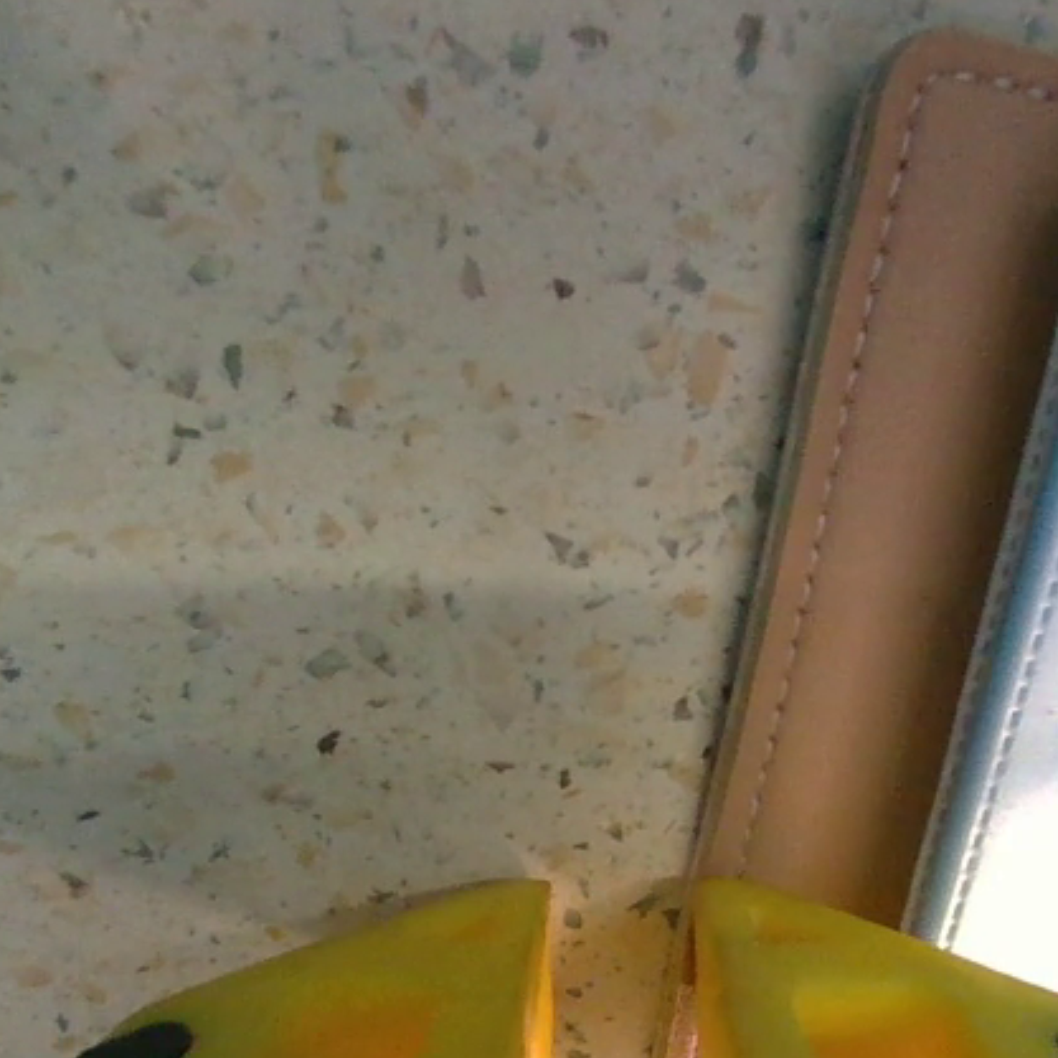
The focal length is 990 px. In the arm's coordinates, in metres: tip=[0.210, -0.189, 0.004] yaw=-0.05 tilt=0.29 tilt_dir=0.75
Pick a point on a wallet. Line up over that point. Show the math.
Wallet: pixel (980, 145)
Going straight down, the gripper lands at: (619, 925)
Error right in the image ≈ 0.028 m
Error up in the image ≈ 0.068 m
Image right, in the arm's axes = (cos(yaw), sin(yaw)) = (cos(-0.05), sin(-0.05)) = (0.999, -0.050)
Image up, in the arm's axes = (-sin(yaw), cos(yaw)) = (0.050, 0.999)
Move = error right * image right + error up * image up = 0.028 * (0.999, -0.050) + 0.068 * (0.050, 0.999) = (0.031, 0.067) m
Target = tip + move = (0.210, -0.189) + (0.031, 0.067) = (0.241, -0.122) m
Length of the move = sqrt(0.031^2 + 0.067^2) = 0.074 m
Lined up already (within 0.02 m)? 0.074 >= 0.02, so no
